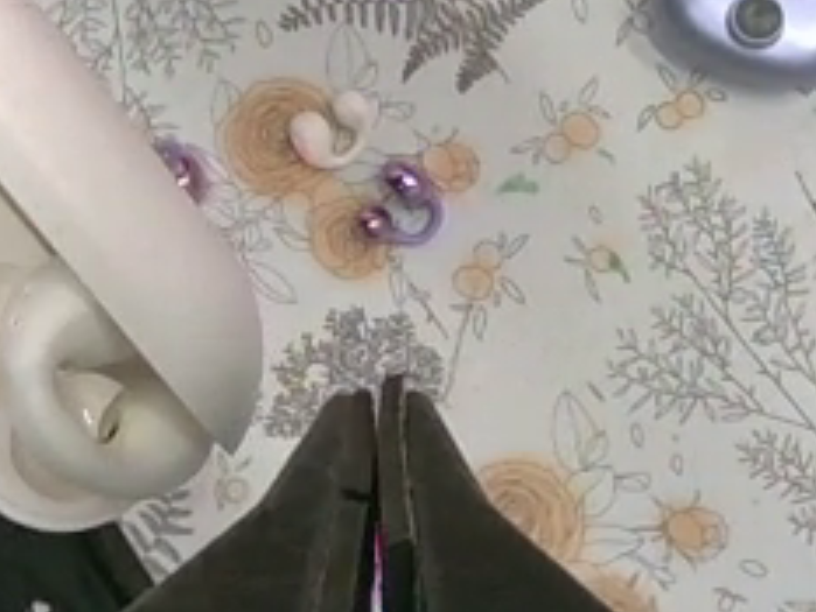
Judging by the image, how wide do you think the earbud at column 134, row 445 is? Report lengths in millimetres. 16 millimetres
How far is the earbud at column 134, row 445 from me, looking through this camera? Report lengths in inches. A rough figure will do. 6 inches
